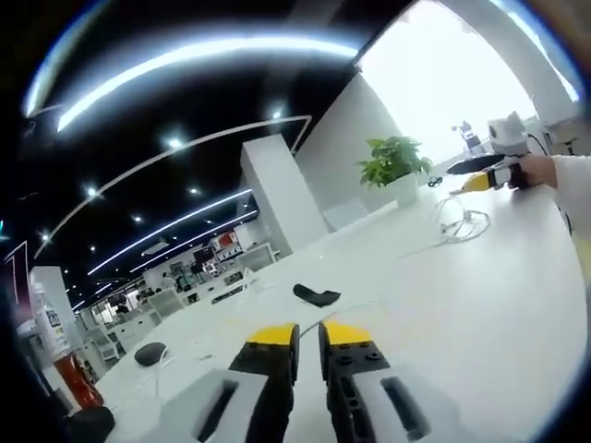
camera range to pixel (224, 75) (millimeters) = 1542
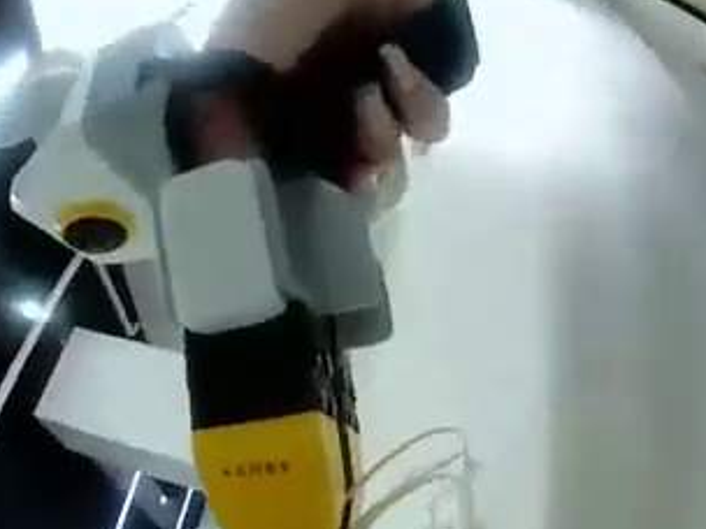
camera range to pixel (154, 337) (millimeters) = 4161
